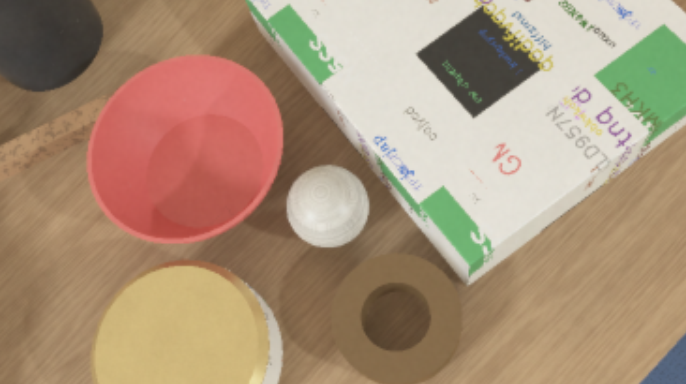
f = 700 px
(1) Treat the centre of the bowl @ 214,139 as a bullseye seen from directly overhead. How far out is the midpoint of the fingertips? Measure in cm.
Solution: 16.4
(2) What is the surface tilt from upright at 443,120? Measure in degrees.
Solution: 90
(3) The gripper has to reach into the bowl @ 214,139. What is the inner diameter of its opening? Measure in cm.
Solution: 9.5
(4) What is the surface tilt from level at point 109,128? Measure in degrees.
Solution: 68
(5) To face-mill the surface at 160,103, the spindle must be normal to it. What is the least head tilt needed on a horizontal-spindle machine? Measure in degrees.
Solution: 29
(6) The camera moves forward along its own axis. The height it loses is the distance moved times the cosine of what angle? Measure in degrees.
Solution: 22
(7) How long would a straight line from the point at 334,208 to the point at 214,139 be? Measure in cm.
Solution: 9.2
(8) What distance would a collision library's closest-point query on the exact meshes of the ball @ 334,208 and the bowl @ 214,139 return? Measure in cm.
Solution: 0.9
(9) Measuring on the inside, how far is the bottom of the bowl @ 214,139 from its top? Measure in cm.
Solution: 3.0
